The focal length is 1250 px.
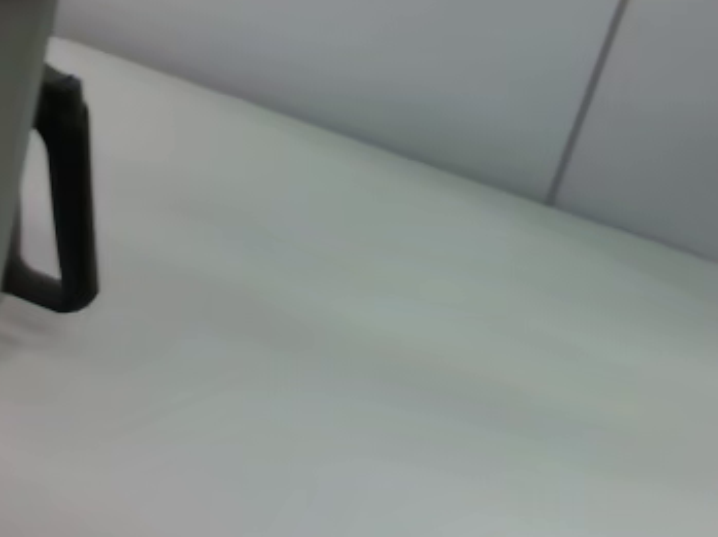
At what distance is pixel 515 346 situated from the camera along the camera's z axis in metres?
0.637

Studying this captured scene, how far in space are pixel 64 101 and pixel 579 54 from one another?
0.473m

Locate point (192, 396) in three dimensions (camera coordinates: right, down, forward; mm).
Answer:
(-67, 51, 500)

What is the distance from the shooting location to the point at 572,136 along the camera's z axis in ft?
2.837

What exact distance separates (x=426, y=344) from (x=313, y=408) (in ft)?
0.349

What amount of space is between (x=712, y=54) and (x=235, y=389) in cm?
46.1

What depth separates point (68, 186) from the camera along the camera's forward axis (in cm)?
46.7

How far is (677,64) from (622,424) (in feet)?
1.094

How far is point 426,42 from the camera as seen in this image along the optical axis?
864 millimetres

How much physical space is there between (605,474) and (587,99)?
0.380 metres

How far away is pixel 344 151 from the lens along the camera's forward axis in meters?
0.863

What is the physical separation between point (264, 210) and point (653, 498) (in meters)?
0.290

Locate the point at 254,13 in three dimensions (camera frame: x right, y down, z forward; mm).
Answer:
(-73, -177, 883)

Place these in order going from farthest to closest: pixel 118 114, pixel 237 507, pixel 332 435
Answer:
1. pixel 118 114
2. pixel 332 435
3. pixel 237 507

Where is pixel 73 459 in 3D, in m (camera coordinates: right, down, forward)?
(-0.100, 0.067, 0.437)

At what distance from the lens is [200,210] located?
689 mm

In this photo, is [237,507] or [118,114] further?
[118,114]

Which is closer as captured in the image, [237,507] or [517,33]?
[237,507]

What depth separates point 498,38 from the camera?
0.853 metres

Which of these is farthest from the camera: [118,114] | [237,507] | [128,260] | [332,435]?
[118,114]

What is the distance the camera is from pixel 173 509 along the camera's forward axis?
1.400 ft

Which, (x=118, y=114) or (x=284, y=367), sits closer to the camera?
(x=284, y=367)

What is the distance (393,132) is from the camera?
2.920ft
